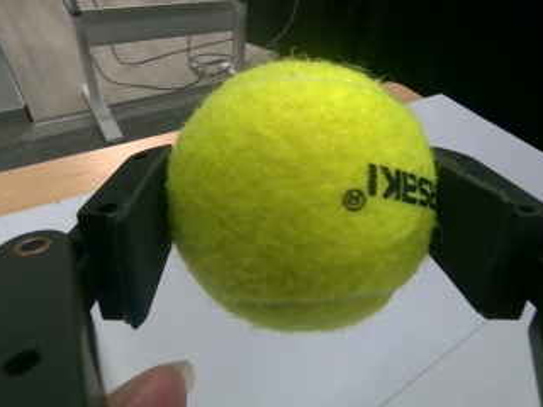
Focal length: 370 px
Seen from the camera, of the tennis ball at pixel (302, 192) and pixel (277, 348) the further one is pixel (277, 348).
In this image, the depth of pixel (9, 155) is roughly 1450 mm.
The difference in camera distance, pixel (465, 350) minus pixel (175, 183), is 197 mm.
